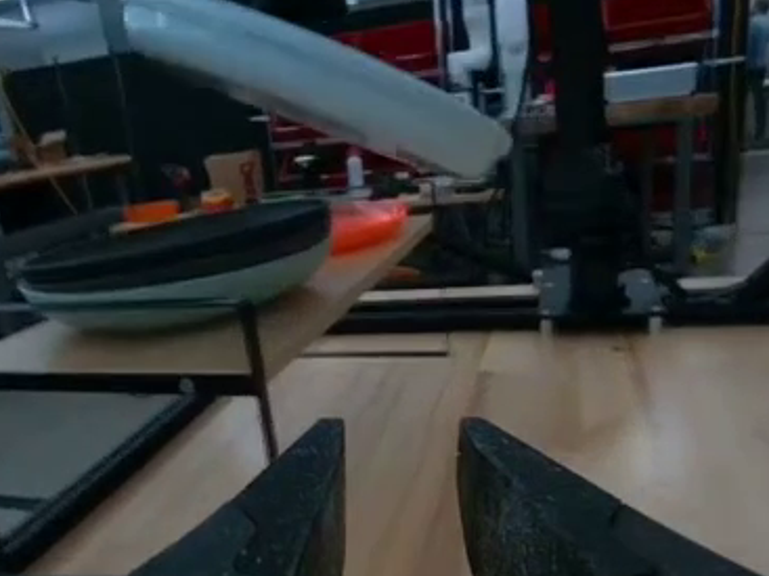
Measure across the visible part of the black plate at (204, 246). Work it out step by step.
Actual size ≈ 17.1 cm
Opposite edges: (27, 281), (329, 220)
Size in pixels = √((329 - 27)² + (281 - 220)²) = 308 px
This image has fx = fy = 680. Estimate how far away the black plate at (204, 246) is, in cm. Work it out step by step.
Depth = focal length × actual size / size in pixels = 680 × 17.1 / 308 = 37.8 cm
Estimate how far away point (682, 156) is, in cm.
278.8
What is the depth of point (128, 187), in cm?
415.8
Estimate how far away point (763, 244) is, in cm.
363.9
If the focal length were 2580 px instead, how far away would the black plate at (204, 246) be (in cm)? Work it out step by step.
Depth = focal length × actual size / size in pixels = 2580 × 17.1 / 308 = 143.2 cm
